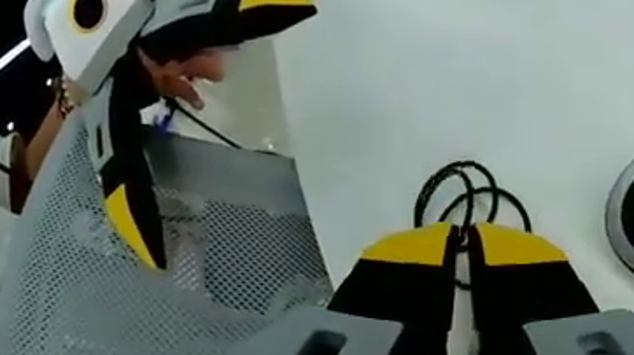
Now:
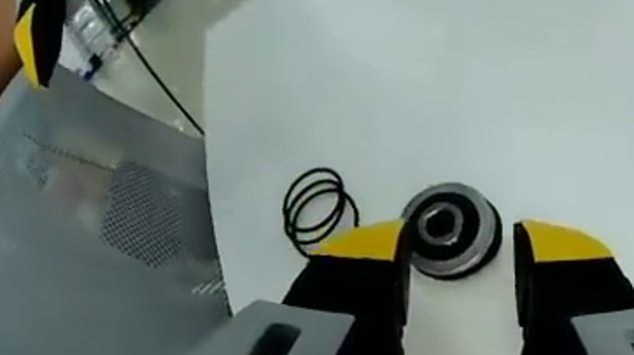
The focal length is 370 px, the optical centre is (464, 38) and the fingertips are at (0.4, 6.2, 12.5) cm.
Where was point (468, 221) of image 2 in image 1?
out of view
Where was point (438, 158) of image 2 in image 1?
[594, 126]
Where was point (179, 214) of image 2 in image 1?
[280, 249]
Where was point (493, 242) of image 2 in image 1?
out of view
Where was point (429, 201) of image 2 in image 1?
out of view
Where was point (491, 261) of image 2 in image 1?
out of view
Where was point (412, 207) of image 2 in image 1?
[623, 186]
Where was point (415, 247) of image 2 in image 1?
out of view
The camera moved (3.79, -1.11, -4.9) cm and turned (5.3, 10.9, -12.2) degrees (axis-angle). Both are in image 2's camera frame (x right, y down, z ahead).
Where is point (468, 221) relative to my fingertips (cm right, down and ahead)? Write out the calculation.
Same point in image 1: out of view, so can't triangulate
Estimated depth ~ 13.5 cm
Right of the camera ~ 0.2 cm
Down from the camera ~ 7.3 cm
Offset = (right, down, depth) - fingertips = (0.2, 7.3, 13.5) - (0.4, 6.2, 12.5) = (-0.2, 1.1, 1.0) cm
Would the fingertips close on that exact spot? maybe
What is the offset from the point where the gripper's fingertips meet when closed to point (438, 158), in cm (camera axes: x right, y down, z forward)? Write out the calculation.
Same point in image 1: (594, 126)
Lens distortion: too large to triangulate
Estimated depth ~ 18.7 cm
Right of the camera ~ -1.4 cm
Down from the camera ~ 6.3 cm
Offset = (right, down, depth) - fingertips = (-1.4, 6.3, 18.7) - (0.4, 6.2, 12.5) = (-1.8, 0.1, 6.2) cm
Would the fingertips close on that exact spot? no
